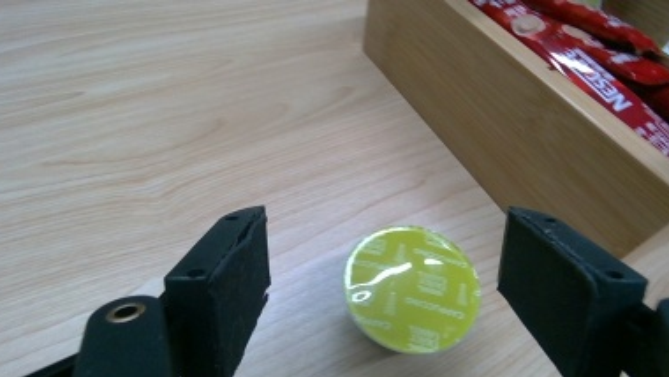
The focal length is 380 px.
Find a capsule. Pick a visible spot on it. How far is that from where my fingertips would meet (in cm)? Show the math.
Where the fingertips would meet: pixel (381, 237), depth ≈ 11.4 cm
Capsule: pixel (412, 288), depth ≈ 14.4 cm
Ahead = object depth - fingertip depth = 14.4 - 11.4 = 3.0 cm
Right of the fingertips ≈ 1.5 cm
Down from the fingertips ≈ 2.1 cm
Straight-line distance = √(ahead² + right² + down²) = √(3.0² + 1.5² + 2.1²) = 4.0 cm
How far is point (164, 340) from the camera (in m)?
0.06
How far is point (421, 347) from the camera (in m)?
0.13
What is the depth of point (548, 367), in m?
0.17
